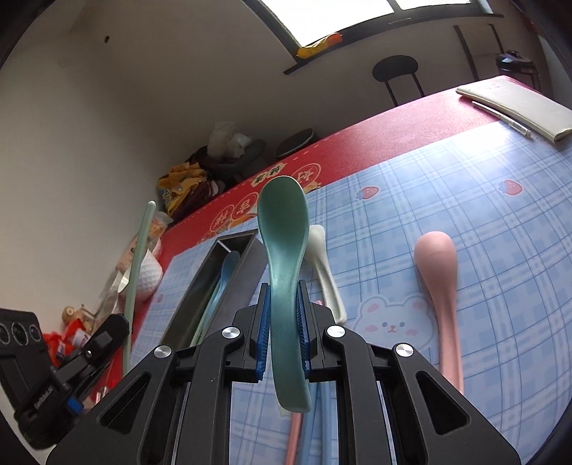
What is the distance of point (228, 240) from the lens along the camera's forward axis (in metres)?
0.314

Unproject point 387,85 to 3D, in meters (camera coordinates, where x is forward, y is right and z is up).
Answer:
(0.792, 0.512, 0.740)

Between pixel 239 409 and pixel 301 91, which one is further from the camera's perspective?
pixel 301 91

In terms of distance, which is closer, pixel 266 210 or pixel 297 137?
pixel 266 210

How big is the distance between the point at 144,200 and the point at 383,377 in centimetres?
112.8

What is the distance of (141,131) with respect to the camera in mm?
961

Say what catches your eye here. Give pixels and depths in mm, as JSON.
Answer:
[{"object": "cream spoon", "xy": [324, 265], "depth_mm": 214}, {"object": "tray", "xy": [239, 287], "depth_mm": 241}, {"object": "pink spoon", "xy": [440, 279], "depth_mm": 126}, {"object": "dark green spoon", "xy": [284, 250], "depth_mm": 130}]

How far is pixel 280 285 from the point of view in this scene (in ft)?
0.381

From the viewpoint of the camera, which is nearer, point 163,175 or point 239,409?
point 239,409

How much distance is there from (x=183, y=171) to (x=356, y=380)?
110.9 cm

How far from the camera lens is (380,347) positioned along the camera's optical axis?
69mm

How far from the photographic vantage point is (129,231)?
0.811m

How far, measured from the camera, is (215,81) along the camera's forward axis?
957mm

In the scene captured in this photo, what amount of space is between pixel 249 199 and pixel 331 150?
200 mm

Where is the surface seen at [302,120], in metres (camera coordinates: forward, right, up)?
(1.061, 0.108, 0.630)

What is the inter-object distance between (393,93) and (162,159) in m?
1.282

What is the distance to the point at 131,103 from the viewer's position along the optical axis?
905mm

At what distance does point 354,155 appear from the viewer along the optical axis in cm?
33.9
